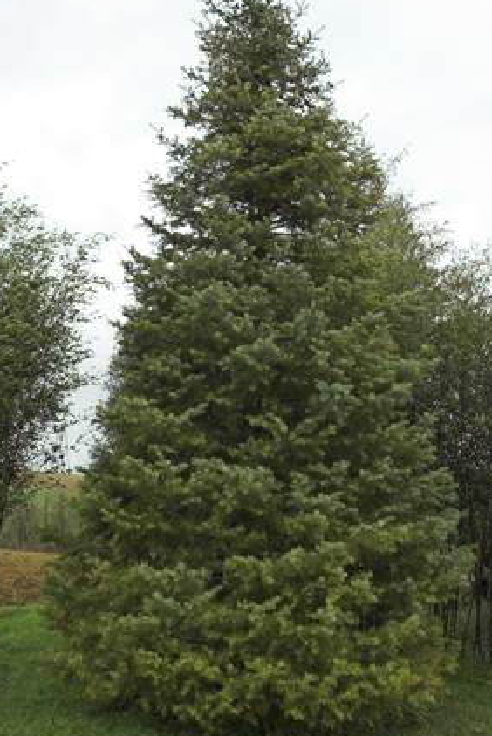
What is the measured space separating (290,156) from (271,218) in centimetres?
77

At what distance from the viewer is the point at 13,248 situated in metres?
11.0

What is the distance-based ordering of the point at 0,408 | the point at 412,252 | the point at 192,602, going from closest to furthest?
1. the point at 192,602
2. the point at 0,408
3. the point at 412,252

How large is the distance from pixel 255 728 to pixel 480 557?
7.36m

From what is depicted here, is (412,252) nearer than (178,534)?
No

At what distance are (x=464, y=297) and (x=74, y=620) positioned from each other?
7.72 meters

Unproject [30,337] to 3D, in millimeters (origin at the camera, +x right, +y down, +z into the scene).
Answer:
(-2574, -370, 10737)

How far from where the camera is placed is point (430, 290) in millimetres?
13396

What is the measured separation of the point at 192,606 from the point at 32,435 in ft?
12.3

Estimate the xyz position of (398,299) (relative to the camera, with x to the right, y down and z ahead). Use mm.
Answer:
(1763, -796, 10255)

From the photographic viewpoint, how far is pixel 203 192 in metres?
10.3

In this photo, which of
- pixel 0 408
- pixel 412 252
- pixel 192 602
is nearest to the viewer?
pixel 192 602

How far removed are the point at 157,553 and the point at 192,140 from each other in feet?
15.5

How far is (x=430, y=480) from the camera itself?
9.66 metres

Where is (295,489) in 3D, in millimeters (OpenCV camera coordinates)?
(477, 1154, 8657)

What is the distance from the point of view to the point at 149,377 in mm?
9714

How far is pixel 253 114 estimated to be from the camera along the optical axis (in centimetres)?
1055

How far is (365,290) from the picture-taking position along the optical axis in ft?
32.5

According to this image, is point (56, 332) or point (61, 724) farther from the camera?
point (56, 332)

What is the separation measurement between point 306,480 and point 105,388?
4533 millimetres

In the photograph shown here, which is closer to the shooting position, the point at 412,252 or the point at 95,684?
the point at 95,684

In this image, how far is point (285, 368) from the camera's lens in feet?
31.0

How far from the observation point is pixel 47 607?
978 cm
